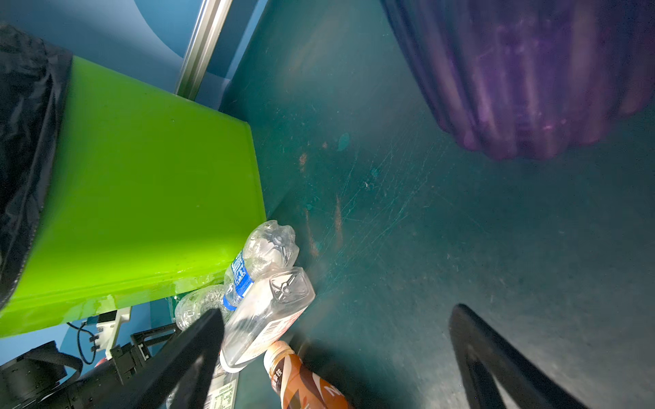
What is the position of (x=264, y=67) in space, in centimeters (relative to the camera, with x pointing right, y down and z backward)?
(-11.0, -19.1, -39.2)

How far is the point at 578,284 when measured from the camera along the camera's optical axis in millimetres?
129

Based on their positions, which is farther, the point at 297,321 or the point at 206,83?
the point at 206,83

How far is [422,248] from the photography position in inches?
7.42

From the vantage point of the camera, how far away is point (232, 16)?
402 mm

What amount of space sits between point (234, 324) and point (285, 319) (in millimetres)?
64

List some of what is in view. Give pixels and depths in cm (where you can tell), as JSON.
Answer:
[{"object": "blue ribbed vase", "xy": [531, 77]}, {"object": "brown bottle", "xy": [301, 382], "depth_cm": 22.2}]

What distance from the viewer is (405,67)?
0.702 feet

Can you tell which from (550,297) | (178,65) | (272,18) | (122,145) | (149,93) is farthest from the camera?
(178,65)

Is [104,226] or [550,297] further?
[104,226]

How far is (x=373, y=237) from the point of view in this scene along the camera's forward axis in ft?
0.723

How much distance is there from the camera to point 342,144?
0.846ft

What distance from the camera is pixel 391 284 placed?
0.204 metres

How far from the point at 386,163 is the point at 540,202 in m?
0.112

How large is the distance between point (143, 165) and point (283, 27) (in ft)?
0.897

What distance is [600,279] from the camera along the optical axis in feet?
0.408

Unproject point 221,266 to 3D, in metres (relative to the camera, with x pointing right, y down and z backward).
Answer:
(-0.143, 0.098, -0.305)

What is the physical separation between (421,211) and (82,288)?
300 millimetres
